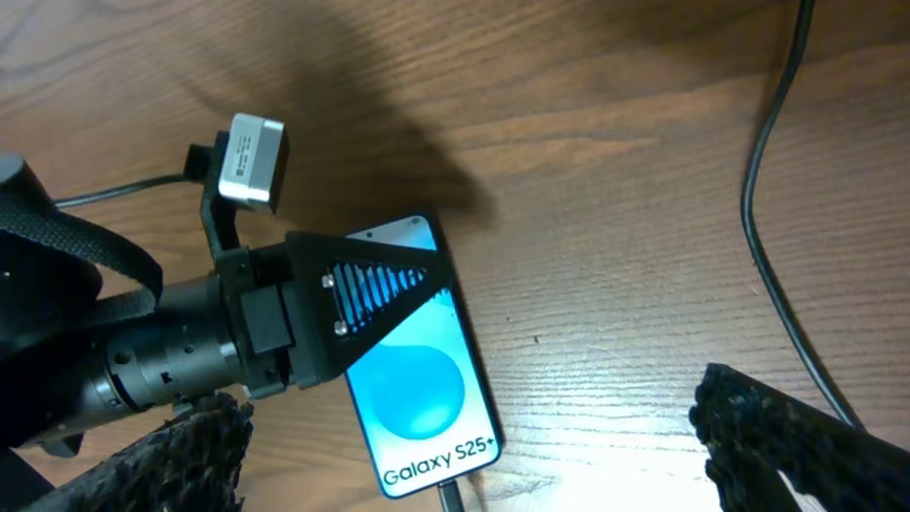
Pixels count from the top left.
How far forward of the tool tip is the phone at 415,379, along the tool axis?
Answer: Estimated 6.1in.
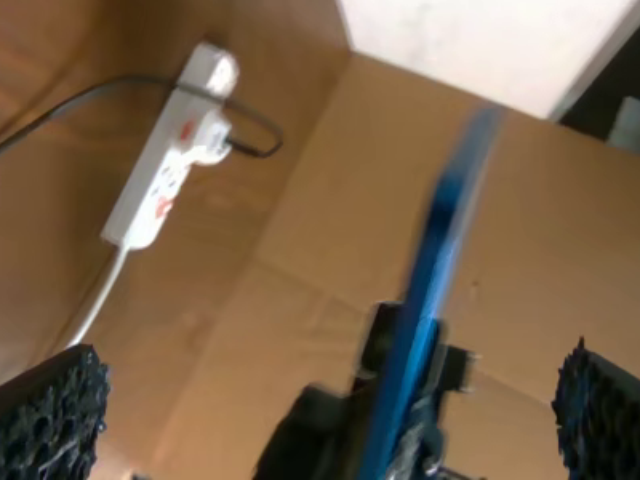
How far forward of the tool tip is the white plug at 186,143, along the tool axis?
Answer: Estimated 14.3in.
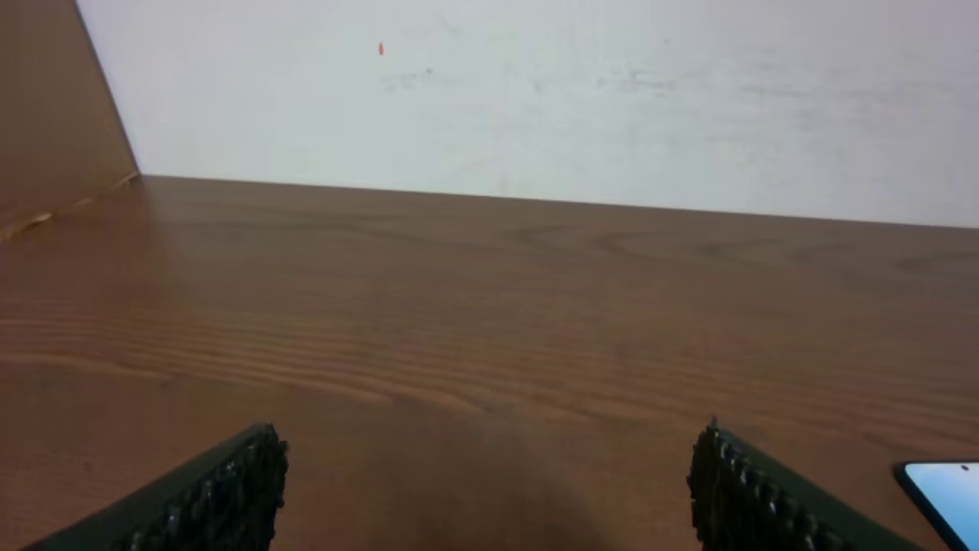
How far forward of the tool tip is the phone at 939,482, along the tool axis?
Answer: Estimated 4.9in.
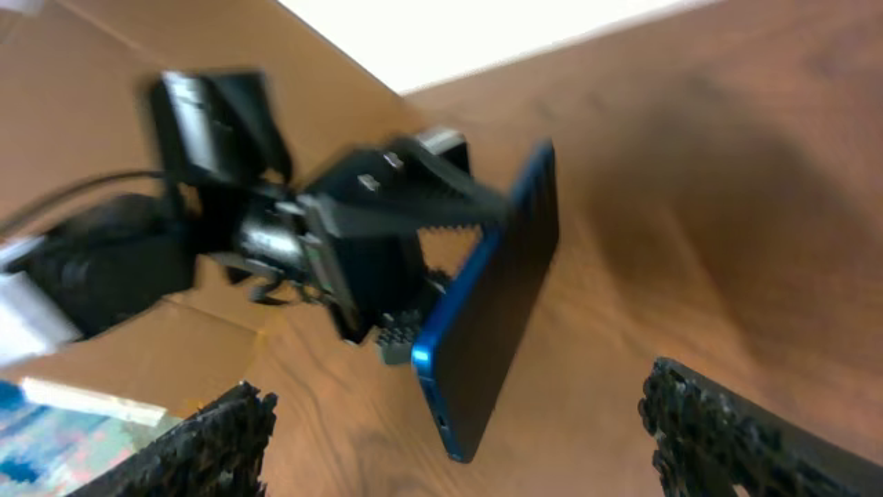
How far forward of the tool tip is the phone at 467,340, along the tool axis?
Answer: Estimated 2.7in.
